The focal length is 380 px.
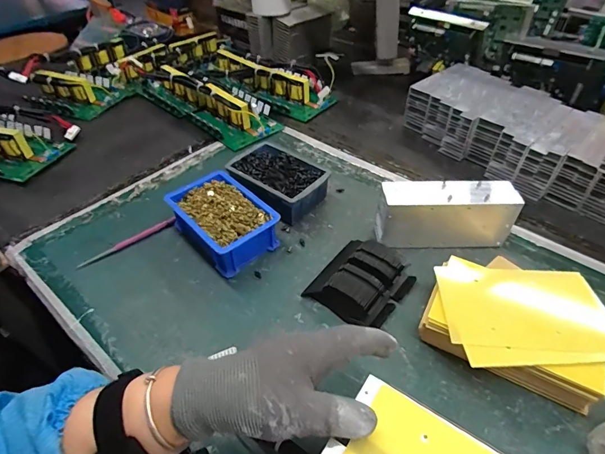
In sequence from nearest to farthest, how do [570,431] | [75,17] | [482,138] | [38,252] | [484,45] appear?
[570,431] < [38,252] < [482,138] < [484,45] < [75,17]

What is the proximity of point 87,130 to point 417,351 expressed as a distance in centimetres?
71.7

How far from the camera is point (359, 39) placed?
3.641 feet

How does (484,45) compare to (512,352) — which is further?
(484,45)

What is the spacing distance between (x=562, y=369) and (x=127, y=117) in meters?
0.833

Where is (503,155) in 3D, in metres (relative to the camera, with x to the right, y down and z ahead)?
(0.321, -0.115, 0.601)

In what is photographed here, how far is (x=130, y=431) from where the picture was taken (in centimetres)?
26.0

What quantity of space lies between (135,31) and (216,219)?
87.1cm

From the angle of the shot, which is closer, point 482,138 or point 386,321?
point 386,321

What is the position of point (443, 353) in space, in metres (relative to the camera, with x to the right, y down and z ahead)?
(0.156, 0.140, 0.415)

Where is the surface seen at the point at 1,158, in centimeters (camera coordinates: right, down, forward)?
(-54.0, -12.2, 67.7)

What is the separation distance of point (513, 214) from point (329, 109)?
0.472m

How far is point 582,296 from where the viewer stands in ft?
1.290

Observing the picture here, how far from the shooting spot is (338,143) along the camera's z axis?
738mm

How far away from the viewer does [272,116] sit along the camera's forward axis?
2.560 feet

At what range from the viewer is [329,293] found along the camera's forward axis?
0.439 meters

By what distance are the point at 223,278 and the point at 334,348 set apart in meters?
0.249

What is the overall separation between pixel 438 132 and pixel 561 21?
2.453ft

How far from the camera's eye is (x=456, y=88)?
69.1 cm

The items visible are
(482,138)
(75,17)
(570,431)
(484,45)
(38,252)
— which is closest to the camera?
(570,431)

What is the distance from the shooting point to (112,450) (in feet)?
0.856

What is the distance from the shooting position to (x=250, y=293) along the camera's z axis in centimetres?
48.2
